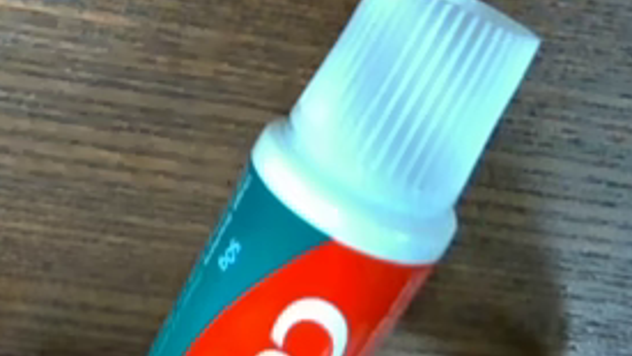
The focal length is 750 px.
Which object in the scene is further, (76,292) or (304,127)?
(76,292)

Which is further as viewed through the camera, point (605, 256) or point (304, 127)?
point (605, 256)

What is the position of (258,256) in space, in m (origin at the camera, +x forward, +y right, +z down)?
(0.071, -0.006, 0.007)

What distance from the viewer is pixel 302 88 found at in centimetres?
8.4

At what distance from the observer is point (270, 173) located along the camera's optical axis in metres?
0.069

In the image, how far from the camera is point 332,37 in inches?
3.23

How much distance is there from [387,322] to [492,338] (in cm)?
3.1

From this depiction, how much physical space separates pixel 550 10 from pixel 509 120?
0.013 meters

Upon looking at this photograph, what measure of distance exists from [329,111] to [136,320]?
43 millimetres

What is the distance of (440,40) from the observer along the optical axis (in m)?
0.068

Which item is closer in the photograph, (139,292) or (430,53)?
(430,53)

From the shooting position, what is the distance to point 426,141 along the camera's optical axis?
0.069m

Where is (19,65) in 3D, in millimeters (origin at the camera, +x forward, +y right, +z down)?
(79, -33, -12)

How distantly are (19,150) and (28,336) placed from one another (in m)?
0.026

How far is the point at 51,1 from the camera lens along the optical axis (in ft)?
0.252

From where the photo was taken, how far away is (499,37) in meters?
0.070

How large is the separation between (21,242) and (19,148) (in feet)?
0.041

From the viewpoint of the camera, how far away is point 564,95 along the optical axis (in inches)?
3.48

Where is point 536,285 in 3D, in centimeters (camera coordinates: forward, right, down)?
(9.9, 2.8, 1.4)

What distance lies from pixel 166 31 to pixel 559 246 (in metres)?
0.055

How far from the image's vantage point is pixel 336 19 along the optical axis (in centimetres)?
8.1
